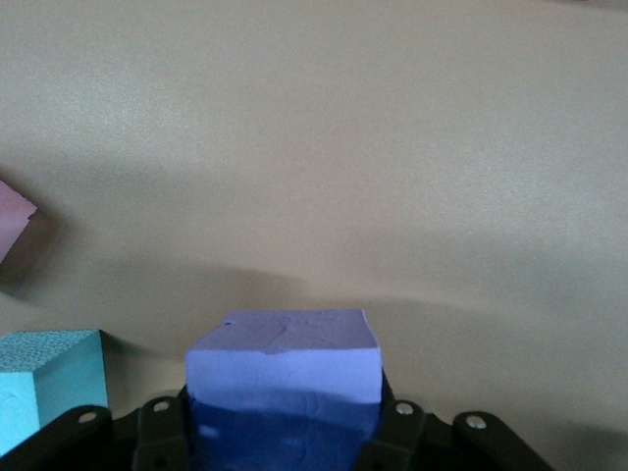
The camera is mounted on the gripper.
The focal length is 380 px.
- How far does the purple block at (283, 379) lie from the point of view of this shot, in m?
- 0.113 m
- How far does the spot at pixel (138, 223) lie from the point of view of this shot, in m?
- 0.237 m
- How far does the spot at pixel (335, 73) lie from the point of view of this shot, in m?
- 0.223 m
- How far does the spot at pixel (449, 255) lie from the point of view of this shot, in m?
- 0.237 m
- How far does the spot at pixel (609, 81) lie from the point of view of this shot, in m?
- 0.222 m
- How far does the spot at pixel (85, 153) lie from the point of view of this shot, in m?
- 0.231 m
